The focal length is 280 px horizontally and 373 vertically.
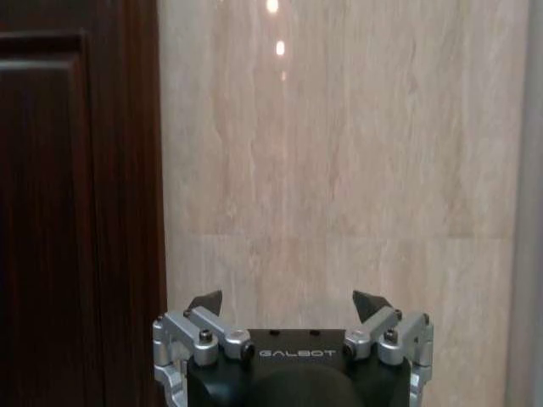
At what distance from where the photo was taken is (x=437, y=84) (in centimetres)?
37.4

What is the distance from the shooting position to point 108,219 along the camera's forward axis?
53.1 centimetres

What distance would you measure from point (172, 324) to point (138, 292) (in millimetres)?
312

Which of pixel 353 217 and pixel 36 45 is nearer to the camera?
pixel 353 217

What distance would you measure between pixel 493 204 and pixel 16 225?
0.83 metres

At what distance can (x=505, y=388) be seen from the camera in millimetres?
380

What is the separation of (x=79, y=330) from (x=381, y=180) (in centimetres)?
61.3

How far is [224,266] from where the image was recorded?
415 mm

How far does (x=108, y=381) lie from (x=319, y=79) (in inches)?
23.53

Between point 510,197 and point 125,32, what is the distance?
0.56 meters

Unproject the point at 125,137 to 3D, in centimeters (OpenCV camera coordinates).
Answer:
(-21.6, -7.7, 39.8)

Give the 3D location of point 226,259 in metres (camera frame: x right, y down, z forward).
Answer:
(-0.072, 0.058, 0.414)

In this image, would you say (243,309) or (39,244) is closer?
(243,309)

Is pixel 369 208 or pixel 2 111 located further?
pixel 2 111

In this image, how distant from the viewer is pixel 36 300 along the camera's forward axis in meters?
0.56

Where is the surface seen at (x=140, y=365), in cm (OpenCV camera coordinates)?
(-20.6, 18.1, 42.0)

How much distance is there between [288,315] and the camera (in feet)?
1.35

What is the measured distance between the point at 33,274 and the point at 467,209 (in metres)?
0.78

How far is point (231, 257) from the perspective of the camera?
1.356 ft

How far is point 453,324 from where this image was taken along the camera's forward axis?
0.39 m

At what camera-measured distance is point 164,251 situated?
0.41 metres
